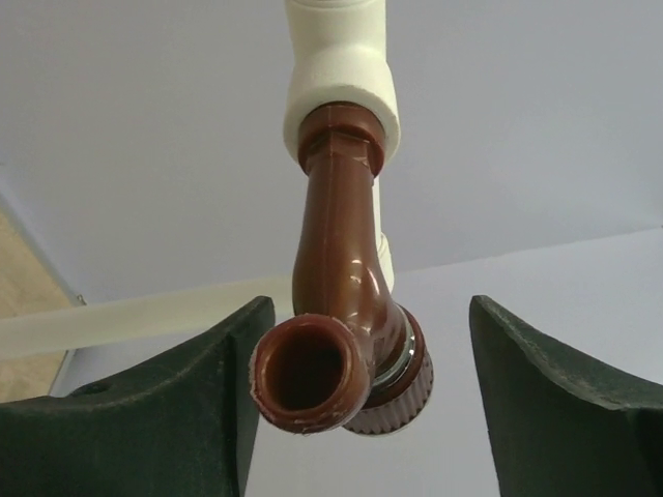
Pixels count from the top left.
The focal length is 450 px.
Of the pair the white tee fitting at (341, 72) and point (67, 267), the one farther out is point (67, 267).
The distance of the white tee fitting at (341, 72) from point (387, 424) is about 4 inches.
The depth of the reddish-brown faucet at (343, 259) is 4 inches.
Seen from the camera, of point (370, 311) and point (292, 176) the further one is point (292, 176).
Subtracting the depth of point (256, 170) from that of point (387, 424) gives -17 inches.
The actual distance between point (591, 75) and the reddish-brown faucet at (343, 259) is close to 22 inches.
